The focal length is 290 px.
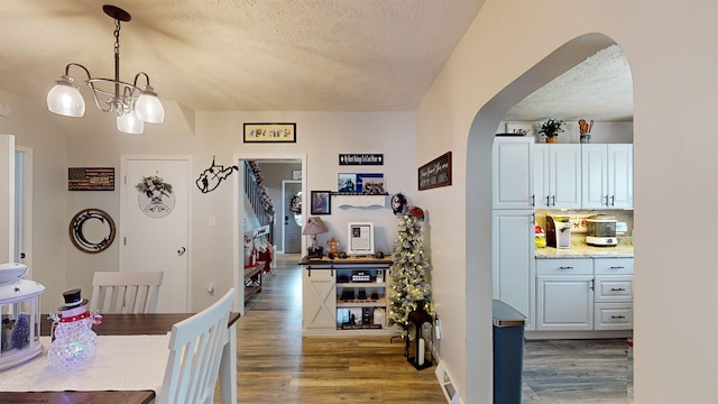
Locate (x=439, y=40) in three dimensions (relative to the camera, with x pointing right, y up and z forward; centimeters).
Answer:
(55, 111, 198)

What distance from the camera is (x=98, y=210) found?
11.8 feet

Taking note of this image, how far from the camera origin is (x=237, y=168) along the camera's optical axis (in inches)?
139

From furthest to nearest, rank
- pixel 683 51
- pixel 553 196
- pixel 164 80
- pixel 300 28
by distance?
pixel 553 196, pixel 164 80, pixel 300 28, pixel 683 51

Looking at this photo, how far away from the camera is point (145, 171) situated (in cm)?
359

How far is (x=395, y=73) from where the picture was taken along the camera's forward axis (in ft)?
8.20

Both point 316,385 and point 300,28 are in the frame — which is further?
point 316,385

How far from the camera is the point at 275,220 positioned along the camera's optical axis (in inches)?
316

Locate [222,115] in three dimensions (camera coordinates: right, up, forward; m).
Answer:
(-1.68, 1.07, 3.53)

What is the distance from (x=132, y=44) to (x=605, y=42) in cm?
271

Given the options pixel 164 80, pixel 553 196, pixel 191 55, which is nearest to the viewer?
pixel 191 55

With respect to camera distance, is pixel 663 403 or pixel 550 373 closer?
pixel 663 403

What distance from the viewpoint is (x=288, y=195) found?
834 centimetres

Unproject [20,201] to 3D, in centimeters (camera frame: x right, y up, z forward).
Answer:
(-374, 1, 317)

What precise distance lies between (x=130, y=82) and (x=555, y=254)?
450 centimetres

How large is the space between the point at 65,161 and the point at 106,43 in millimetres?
2466

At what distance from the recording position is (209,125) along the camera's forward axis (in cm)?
354

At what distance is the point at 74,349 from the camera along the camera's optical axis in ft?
4.02

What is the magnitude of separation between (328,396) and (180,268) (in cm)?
249

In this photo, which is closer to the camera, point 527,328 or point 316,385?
point 316,385

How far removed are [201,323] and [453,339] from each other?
177 centimetres

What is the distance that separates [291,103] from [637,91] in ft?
9.90

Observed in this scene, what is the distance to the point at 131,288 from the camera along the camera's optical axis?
199 cm
